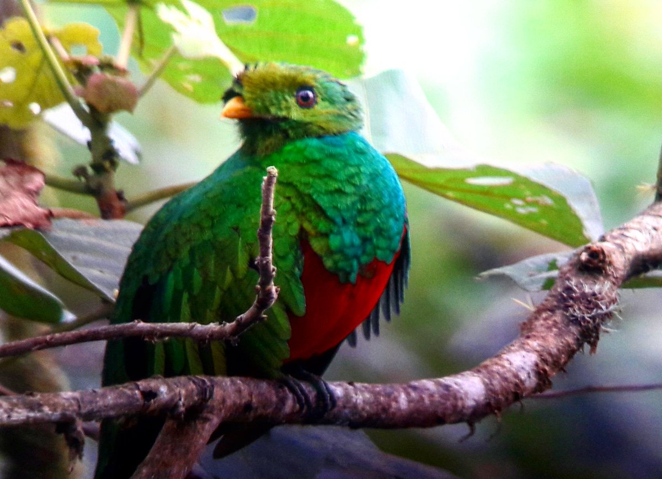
[request] The quetzal at (x=308, y=248) — depth? Don't use digits.
[reply] forty-three centimetres
[request] So how far away from us is point (x=546, y=410) in this picture? Don't use digits.
[reply] sixty-three centimetres
[request] At what distance from the camera does point (x=391, y=229) appear? Don't use digits.
[reply] forty-six centimetres
[request] How far away from the viewer does point (x=2, y=186) sit? Don't use digits.
[reply] forty-five centimetres
[request] How far off is point (x=105, y=87) from whoever took this picture? Don't use digits.
[reply] forty-seven centimetres
